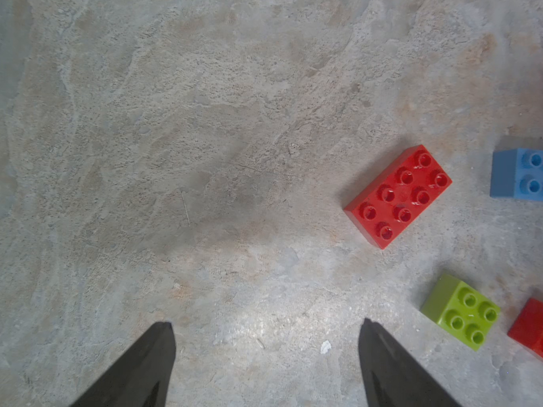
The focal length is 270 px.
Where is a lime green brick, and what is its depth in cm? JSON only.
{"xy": [457, 308], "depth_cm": 17.3}
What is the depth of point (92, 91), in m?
0.186
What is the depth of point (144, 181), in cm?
18.5
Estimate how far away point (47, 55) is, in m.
0.185
